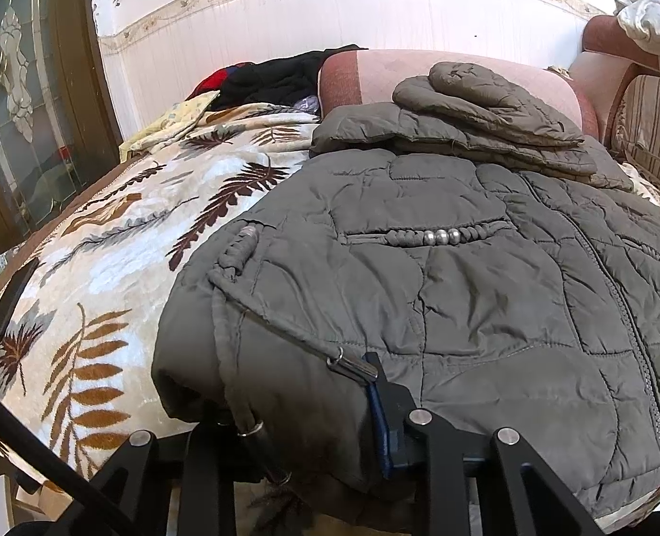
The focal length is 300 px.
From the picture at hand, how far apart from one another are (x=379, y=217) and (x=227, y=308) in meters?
0.139

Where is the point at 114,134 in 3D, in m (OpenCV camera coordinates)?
(-0.872, -0.565, 0.871)

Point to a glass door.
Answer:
(15, 108)

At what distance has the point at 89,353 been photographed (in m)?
0.154

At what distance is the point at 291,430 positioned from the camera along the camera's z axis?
0.074 meters

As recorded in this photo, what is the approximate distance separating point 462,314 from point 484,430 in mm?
62

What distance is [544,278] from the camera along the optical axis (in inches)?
5.47

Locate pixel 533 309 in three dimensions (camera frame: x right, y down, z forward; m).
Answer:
(0.105, 0.020, 0.125)

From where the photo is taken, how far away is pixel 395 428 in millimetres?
69

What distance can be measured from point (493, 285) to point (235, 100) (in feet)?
2.771

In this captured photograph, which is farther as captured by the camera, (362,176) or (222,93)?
(222,93)

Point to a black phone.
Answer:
(10, 305)

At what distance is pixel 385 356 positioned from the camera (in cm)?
12.3

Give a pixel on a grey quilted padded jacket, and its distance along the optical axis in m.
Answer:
(470, 271), 0.156 m

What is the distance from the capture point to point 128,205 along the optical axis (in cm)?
37.1

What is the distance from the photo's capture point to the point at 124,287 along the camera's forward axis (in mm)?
209

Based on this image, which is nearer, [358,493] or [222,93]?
[358,493]

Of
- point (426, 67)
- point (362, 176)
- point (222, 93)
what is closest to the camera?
point (362, 176)

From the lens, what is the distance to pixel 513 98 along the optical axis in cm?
27.5

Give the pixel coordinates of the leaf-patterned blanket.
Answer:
(101,262)

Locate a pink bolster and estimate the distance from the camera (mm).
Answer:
(374, 75), 591 mm
